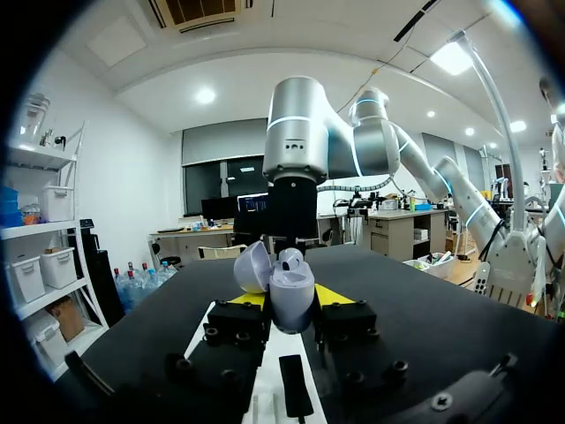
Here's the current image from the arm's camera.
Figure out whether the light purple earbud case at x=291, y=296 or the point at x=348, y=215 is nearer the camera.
The light purple earbud case at x=291, y=296 is nearer.
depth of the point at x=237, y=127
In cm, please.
278.1 centimetres, roughly.
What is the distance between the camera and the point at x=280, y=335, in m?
Looks like 0.223 metres.
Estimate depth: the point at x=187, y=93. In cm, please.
Approximately 170.1 centimetres.
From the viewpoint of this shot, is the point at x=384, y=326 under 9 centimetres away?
no
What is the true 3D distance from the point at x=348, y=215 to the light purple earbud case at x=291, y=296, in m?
Approximately 2.345 metres.
